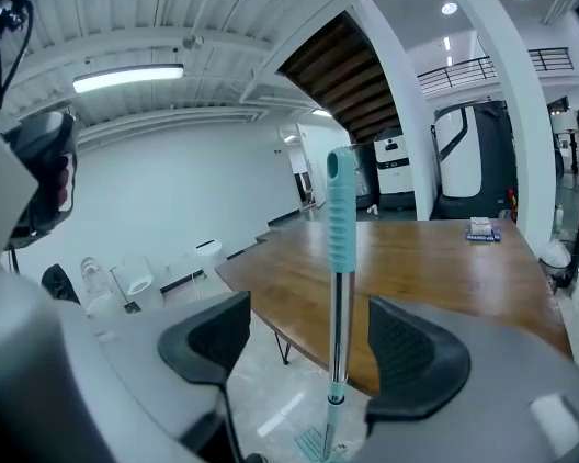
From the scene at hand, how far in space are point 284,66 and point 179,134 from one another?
77.83 inches

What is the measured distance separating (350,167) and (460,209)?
5.464ft

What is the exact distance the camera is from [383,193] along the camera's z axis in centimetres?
197.7

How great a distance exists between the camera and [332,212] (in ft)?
0.40

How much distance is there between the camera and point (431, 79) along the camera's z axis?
2.91 meters

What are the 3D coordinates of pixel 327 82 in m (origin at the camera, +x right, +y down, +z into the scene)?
(0.507, -2.190, 1.833)

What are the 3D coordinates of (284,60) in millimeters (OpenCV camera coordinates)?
(-134, -2146, 1474)

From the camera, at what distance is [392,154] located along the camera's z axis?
164.4 cm

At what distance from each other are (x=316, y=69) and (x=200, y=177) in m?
2.46

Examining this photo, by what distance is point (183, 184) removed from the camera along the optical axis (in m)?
2.39

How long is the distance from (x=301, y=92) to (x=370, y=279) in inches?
136.21

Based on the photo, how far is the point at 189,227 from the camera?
2.49 metres

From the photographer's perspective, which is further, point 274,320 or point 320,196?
point 320,196

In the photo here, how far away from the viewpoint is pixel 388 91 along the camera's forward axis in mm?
1679

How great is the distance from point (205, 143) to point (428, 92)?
22.759ft

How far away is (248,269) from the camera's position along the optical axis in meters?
0.63

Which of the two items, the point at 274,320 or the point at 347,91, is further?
the point at 347,91

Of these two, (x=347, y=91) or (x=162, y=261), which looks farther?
(x=162, y=261)

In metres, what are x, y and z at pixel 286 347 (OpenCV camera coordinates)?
(-0.030, 0.677, 0.883)

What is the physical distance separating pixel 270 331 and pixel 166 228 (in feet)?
7.21

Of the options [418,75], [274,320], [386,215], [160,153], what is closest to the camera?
[274,320]

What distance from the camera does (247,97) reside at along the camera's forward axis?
2.10 meters

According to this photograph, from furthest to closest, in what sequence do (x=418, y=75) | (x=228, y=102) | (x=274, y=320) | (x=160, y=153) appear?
(x=418, y=75), (x=228, y=102), (x=160, y=153), (x=274, y=320)
